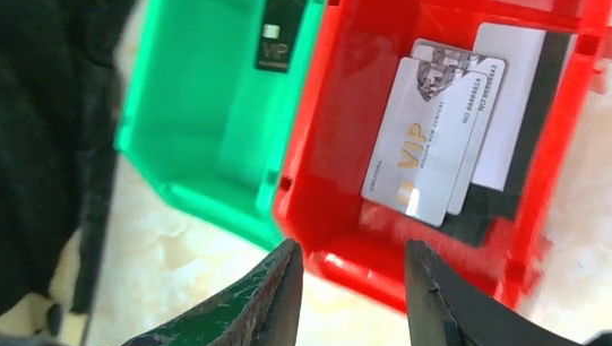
(1) How far away from the viewer does the spot at (379, 261) sit? Round it.
Solution: About 26 centimeters.
(2) Is the spot at (218, 273) nearer to the camera than the spot at (506, 342), or the other way round?
Solution: The spot at (506, 342).
(3) How far into the scene is the spot at (6, 106), counting from the camera? Round it.
Solution: About 37 centimeters.
(4) Along the viewing direction, how far away is the spot at (342, 192)? Round it.
Solution: About 27 centimeters.
(5) Please report the distance between the lens and the spot at (281, 83). Round it.
Solution: About 33 centimeters.
(6) Looking at this photo, what's the depth of the spot at (75, 11)? Round it.
Solution: About 40 centimeters.
